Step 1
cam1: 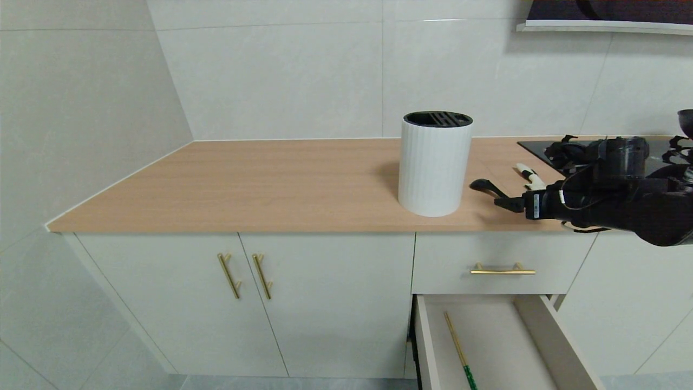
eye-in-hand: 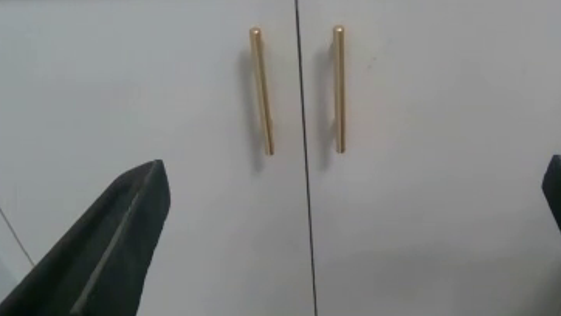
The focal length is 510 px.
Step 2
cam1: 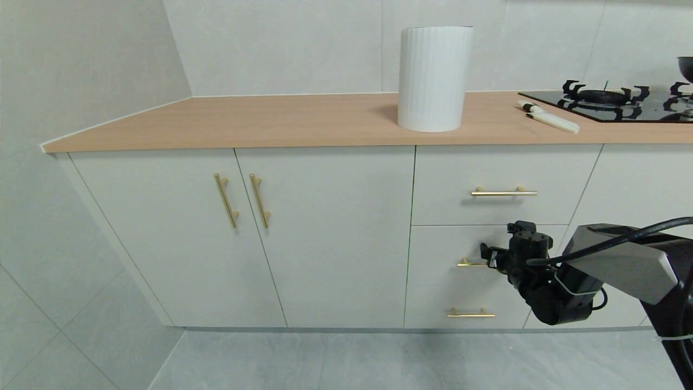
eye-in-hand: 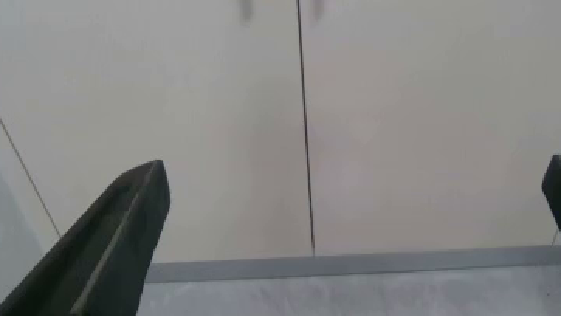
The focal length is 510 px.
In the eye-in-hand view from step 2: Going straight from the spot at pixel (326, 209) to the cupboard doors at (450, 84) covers 28 centimetres.
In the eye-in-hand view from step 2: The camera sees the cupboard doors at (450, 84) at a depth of 67 centimetres.
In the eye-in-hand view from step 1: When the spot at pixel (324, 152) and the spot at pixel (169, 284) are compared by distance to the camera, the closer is the spot at pixel (324, 152).
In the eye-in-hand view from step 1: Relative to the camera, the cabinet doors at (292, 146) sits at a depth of 62 centimetres.
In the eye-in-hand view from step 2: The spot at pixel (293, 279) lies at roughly 98 centimetres from the camera.
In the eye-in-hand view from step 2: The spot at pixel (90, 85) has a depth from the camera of 69 centimetres.
